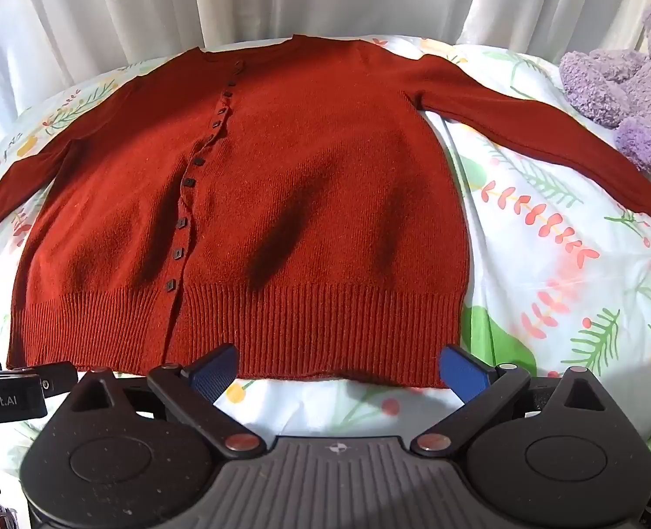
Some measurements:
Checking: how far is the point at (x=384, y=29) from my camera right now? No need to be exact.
Approx. 19 inches
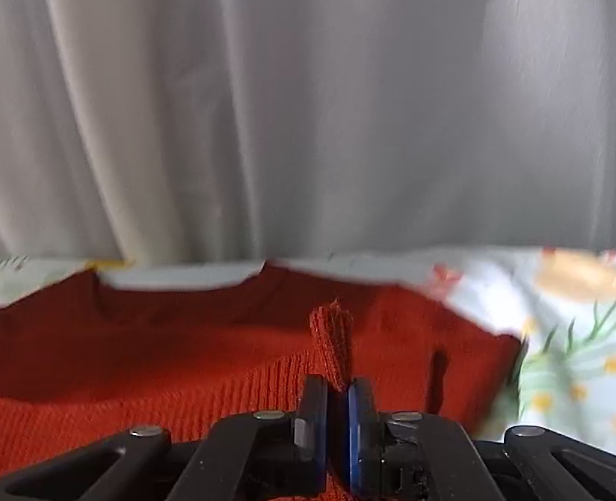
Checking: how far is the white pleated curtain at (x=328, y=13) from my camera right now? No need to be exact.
Approx. 15 inches
